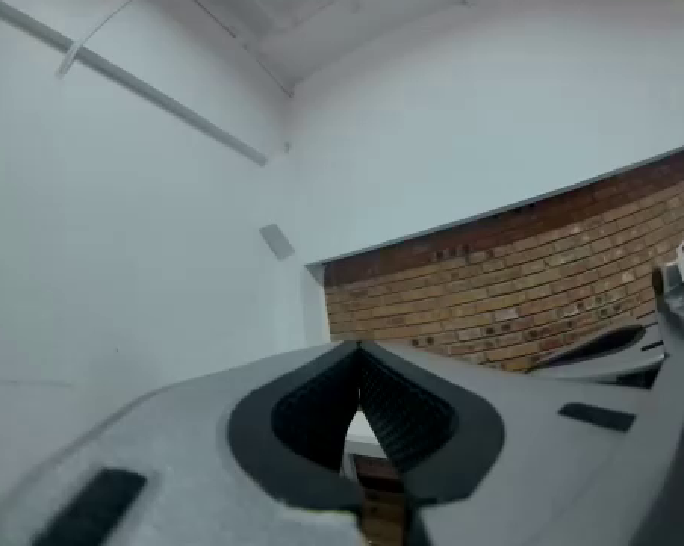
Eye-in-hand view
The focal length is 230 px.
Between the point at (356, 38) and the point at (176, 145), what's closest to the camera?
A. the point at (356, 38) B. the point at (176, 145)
B.
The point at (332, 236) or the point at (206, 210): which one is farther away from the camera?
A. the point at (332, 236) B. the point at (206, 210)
A.
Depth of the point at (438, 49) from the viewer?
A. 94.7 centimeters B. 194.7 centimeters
A.
